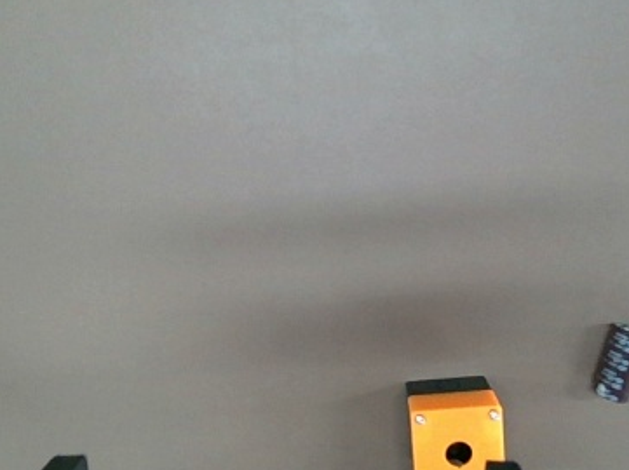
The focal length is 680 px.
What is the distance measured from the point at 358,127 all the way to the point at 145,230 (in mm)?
200

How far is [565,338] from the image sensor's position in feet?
1.894

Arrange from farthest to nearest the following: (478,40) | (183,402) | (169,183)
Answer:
(183,402) > (169,183) > (478,40)

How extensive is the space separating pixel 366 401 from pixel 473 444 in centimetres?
10.3

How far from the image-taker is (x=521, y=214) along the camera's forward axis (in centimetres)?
55.9

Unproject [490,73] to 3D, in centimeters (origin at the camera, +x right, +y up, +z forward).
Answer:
(14.2, 13.0, 53.8)

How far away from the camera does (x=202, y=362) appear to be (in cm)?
59.9

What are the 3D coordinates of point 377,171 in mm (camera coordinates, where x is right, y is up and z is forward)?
(52, 53, 558)

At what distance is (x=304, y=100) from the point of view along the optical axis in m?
0.551

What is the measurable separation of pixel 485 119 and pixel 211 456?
1.259 ft

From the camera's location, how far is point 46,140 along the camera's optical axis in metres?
0.569

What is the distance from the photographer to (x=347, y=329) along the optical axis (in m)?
0.586

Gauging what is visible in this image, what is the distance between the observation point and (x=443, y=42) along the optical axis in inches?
21.08

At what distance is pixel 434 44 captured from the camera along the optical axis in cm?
53.6

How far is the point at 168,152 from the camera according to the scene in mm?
565

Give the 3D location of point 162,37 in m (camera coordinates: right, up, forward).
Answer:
(-0.122, 0.160, 0.547)

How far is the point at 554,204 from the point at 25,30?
1.502 feet

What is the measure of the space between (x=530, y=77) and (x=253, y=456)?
40.9cm

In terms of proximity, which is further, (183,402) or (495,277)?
(183,402)

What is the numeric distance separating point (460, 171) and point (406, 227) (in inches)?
2.53

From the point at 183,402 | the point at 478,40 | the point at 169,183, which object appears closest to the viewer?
the point at 478,40
